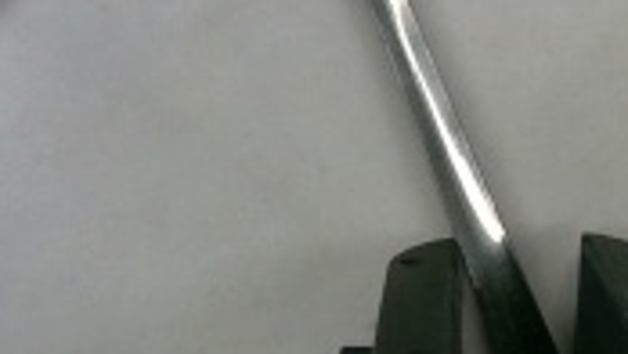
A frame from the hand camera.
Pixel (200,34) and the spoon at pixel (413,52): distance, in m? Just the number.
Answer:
0.030
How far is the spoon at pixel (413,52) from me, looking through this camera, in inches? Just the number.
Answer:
4.3
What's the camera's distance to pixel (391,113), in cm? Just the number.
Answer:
11.1
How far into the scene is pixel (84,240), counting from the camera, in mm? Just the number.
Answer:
117
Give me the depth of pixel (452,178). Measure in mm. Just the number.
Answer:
107
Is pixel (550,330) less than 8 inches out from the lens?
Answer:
Yes
